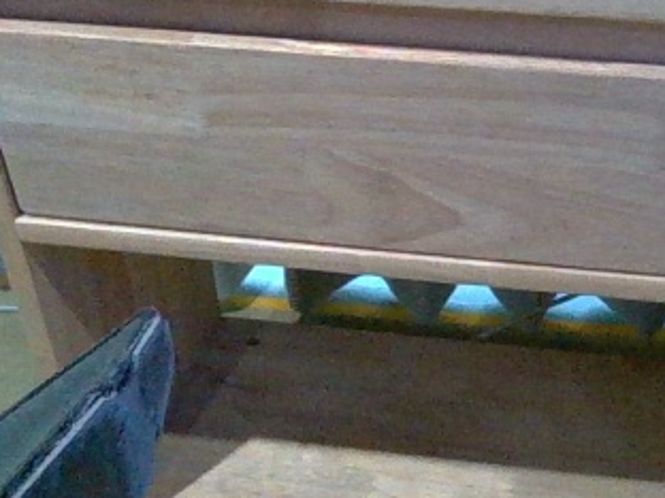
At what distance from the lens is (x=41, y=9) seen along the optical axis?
0.481 meters

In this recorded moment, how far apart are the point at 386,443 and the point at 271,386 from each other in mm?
144

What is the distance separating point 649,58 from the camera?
0.413m

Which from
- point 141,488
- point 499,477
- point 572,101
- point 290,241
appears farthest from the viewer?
point 499,477

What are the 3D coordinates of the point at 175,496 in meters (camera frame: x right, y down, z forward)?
(-0.141, 0.226, 0.826)

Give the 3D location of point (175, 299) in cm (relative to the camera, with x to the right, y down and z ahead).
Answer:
(-15.2, 4.7, 87.1)

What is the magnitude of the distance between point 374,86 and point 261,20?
0.069 meters

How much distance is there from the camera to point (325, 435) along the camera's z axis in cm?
87.3

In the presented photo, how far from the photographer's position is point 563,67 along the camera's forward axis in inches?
16.57

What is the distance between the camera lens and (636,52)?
1.355ft

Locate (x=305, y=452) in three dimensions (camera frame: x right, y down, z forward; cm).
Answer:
(-2.3, 19.6, 85.7)

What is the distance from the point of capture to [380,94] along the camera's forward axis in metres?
0.452

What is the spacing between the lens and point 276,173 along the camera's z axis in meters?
0.501

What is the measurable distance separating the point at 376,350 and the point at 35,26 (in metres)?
0.581

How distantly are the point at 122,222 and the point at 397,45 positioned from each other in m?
0.218

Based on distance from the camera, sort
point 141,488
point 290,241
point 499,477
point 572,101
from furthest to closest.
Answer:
point 499,477 → point 290,241 → point 572,101 → point 141,488

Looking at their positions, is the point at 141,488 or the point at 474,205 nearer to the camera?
the point at 141,488

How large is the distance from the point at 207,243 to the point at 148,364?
449 mm

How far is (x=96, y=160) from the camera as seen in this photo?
526mm

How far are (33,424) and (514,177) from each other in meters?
0.408

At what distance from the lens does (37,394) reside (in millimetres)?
88

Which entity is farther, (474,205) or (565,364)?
(565,364)

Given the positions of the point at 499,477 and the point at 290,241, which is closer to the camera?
the point at 290,241
